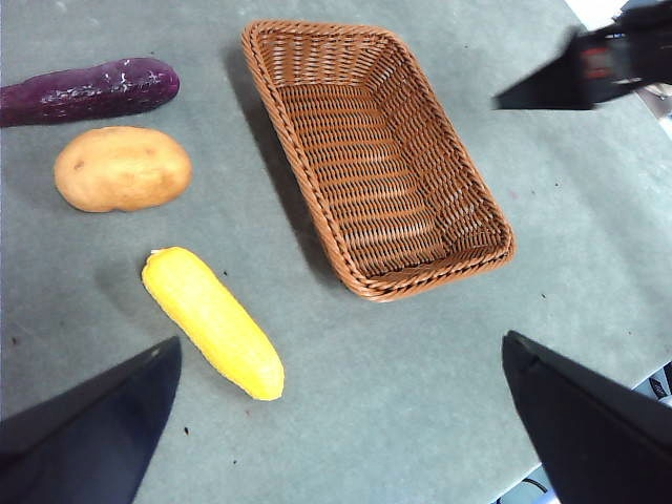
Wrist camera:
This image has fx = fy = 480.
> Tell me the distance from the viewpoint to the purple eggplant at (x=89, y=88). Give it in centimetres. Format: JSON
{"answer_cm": 38.5}
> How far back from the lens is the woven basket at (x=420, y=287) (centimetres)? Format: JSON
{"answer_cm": 38.3}
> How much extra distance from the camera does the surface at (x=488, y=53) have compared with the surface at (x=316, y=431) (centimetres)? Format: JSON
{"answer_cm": 36.4}
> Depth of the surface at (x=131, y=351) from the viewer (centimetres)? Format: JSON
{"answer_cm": 33.6}
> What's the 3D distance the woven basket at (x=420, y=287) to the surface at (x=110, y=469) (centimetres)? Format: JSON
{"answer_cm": 30.6}
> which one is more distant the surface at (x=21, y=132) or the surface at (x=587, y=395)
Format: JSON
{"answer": "surface at (x=21, y=132)"}
